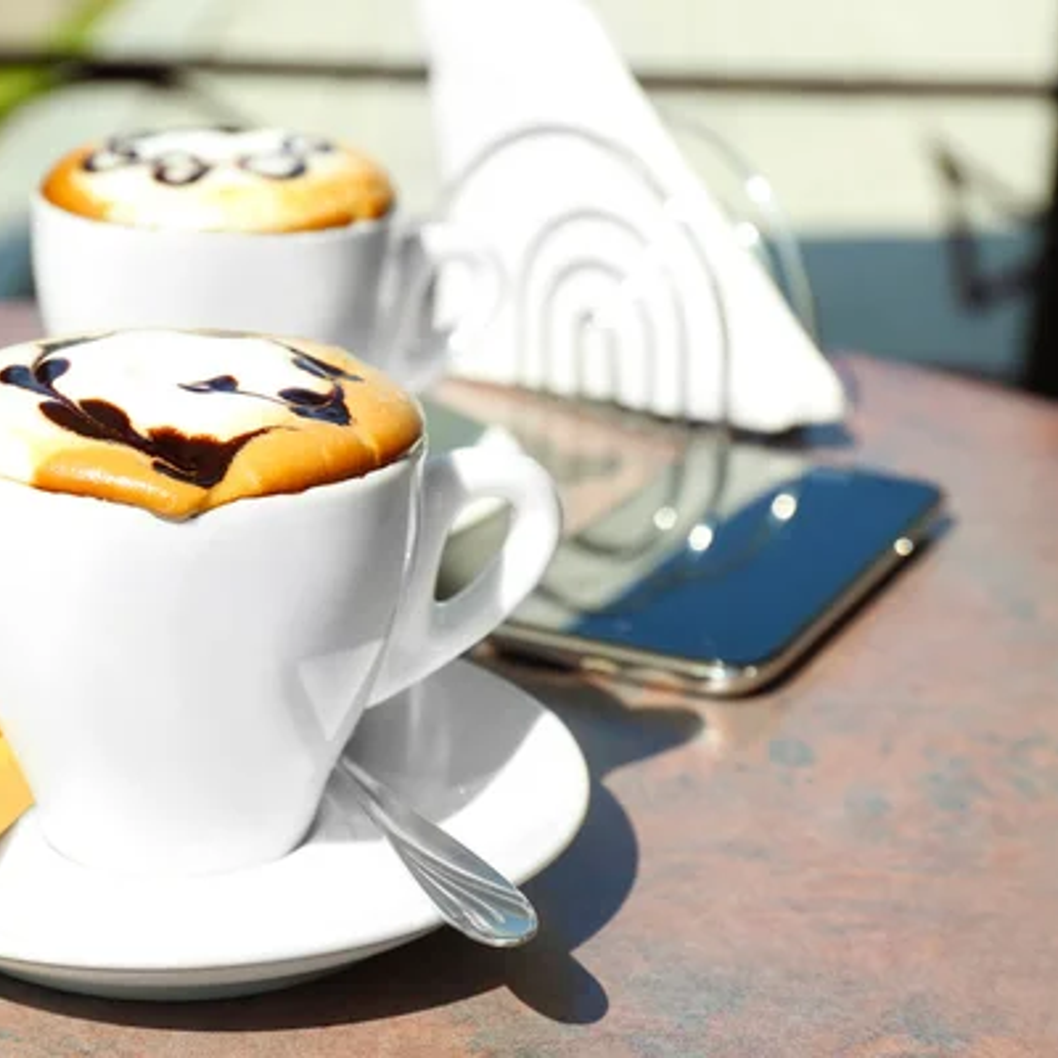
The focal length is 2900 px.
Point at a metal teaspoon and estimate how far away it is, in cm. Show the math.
Position in the image: (445, 868)
Edges: (337, 765), (525, 942)
Apparent size = √((525 − 337)² + (942 − 765)²) = 258 px
Real size ≈ 4.3 cm
Distance = focal length × real size ÷ apparent size = 2900 × 4.3 ÷ 258 = 48.3 cm
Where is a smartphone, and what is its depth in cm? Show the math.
Position in the image: (699, 556)
Edges: (440, 583), (937, 525)
Apparent size = √((937 − 440)² + (583 − 525)²) = 500 px
Real size ≈ 11.5 cm
Distance = focal length × real size ÷ apparent size = 2900 × 11.5 ÷ 500 = 66.7 cm
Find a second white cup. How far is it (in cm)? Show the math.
Position in the image: (271, 284)
Edges: (38, 268), (498, 300)
Apparent size = √((498 − 38)² + (300 − 268)²) = 461 px
Real size ≈ 10.6 cm
Distance = focal length × real size ÷ apparent size = 2900 × 10.6 ÷ 461 = 66.7 cm
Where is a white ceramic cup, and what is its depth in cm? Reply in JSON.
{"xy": [215, 641], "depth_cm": 48.4}
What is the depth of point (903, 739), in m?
0.595
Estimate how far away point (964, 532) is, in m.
0.719
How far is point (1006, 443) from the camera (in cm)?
79.5
